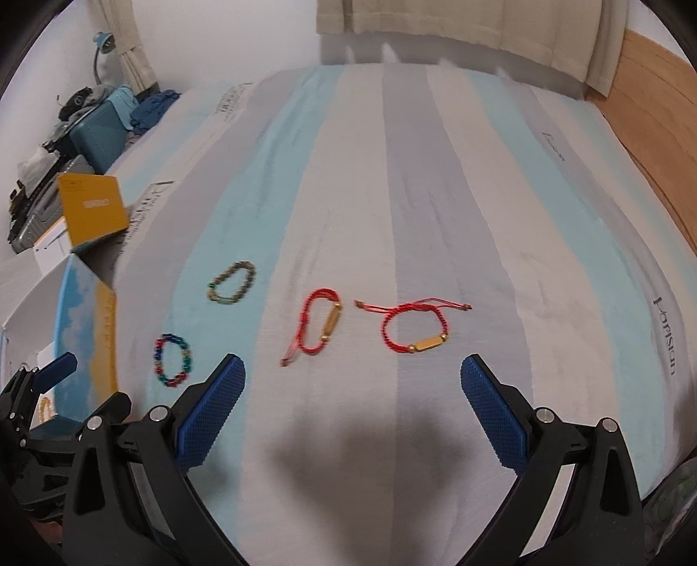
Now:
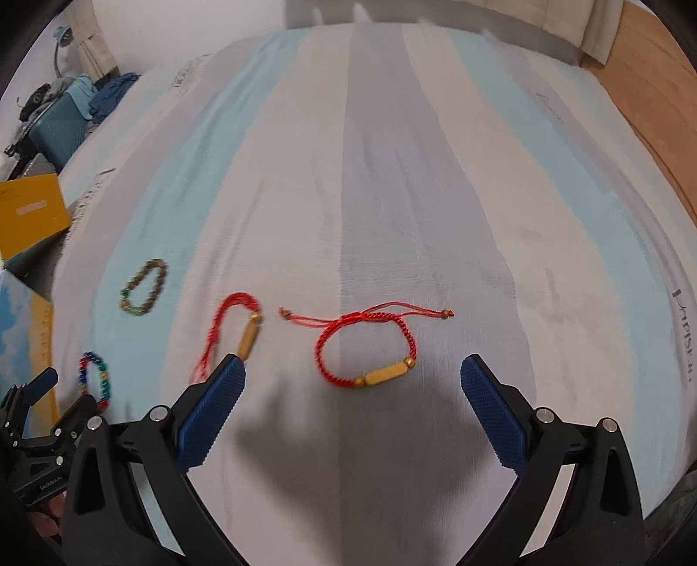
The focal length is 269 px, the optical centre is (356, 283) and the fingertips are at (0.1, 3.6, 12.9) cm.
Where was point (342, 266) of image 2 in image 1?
[396, 274]
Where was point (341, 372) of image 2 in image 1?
[399, 342]
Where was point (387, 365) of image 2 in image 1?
[429, 337]
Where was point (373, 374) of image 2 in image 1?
[420, 343]
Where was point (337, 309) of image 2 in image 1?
[395, 302]
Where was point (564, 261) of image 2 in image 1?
[555, 277]
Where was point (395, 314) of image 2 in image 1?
[434, 305]
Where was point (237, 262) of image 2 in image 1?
[318, 268]
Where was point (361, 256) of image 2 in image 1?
[409, 267]
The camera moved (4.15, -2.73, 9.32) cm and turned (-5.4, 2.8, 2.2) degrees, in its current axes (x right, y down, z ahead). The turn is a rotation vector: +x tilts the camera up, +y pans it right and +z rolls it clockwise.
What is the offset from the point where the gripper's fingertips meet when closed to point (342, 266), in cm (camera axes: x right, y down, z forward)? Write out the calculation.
Same point in image 1: (396, 274)
Lens distortion: small
With the camera's turn undone = (396, 274) rotated by (5.4, -2.8, -2.2) degrees = (382, 247)
Parallax in x = 382 - 342 = 40 px
Pixels from centre = 382 - 356 = 26 px
Depth = (focal length · move right - pixels from centre · move ahead) / parallax = (269 · 4.15 - 26 · 9.32) / 40 = (1116.35 - 242.32) / 40 = 874.03 / 40 = 21.9 cm
Right of the camera = (x - centre x) · depth / focal length = (342 - 356) · 21.9 / 269 = -1.1 cm
Down from the camera = (y - centre y) · depth / focal length = (266 - 283) · 21.9 / 269 = -1.4 cm
Offset = (right, down, depth) - fingertips = (-1.1, -1.4, 21.9) - (0.1, 3.6, 12.9) = (-1.2, -5.0, 9.0) cm
Would the fingertips close on that exact spot? no
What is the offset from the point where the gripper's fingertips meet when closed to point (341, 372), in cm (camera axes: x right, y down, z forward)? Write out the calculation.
Same point in image 1: (399, 342)
Lens distortion: small
With the camera's turn undone = (399, 342) rotated by (5.4, -2.8, -2.2) degrees = (387, 314)
Parallax in y = 314 - 372 = -58 px
Pixels from centre = 314 - 283 = 31 px
Depth = (focal length · move down - pixels from centre · move ahead) / parallax = (269 · (-2.73) - 31 · 9.32) / (-58) = (-734.37 - 288.92) / (-58) = -1023.29 / (-58) = 17.6 cm
Right of the camera ≈ -1.0 cm
Down from the camera ≈ 6.0 cm
Offset = (right, down, depth) - fingertips = (-1.0, 6.0, 17.6) - (0.1, 3.6, 12.9) = (-1.1, 2.4, 4.7) cm
Would the fingertips close on that exact spot? no
